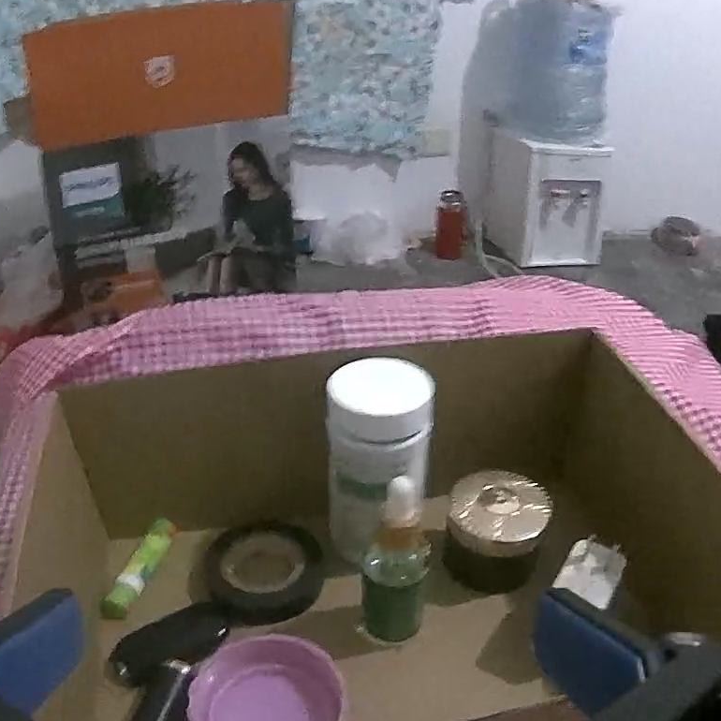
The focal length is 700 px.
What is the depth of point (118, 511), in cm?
39.8
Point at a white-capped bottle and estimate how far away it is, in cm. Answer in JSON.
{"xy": [380, 449], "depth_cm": 34.0}
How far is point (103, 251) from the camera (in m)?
1.22
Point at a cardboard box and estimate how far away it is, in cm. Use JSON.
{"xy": [153, 449], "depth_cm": 38.3}
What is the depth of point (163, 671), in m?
0.30
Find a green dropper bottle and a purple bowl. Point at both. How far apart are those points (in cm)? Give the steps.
Green dropper bottle: at (393, 566), depth ≈ 31.6 cm
Purple bowl: at (265, 698), depth ≈ 30.6 cm
Gap across the image ≈ 8.4 cm
Depth gap = 31.6 - 30.6 = 1.0 cm
Total distance = sqrt(gap across the image^2 + depth gap^2) = sqrt(8.4^2 + 1.0^2) = 8.5 cm
